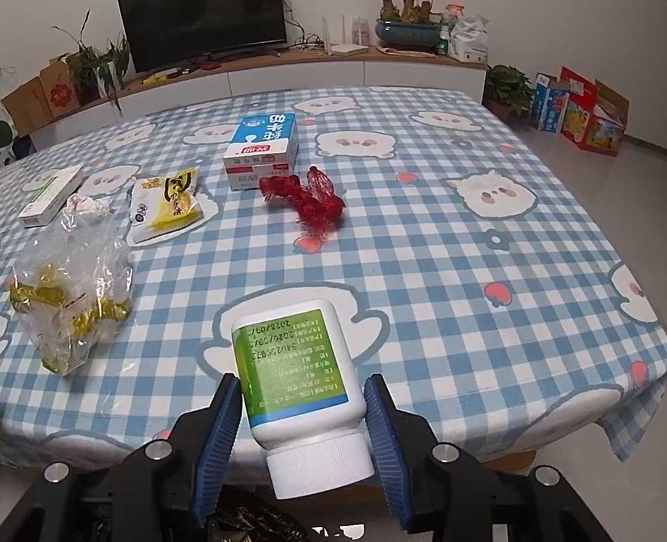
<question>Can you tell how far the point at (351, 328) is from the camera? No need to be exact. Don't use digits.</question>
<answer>Twenty-three centimetres.</answer>
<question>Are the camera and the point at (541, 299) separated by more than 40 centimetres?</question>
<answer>No.</answer>
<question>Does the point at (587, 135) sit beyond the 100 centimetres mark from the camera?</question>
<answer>Yes.</answer>
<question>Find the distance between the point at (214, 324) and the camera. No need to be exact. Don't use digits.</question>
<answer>Twenty-four centimetres.</answer>
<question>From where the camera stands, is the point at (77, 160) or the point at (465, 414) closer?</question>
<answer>The point at (465, 414).</answer>
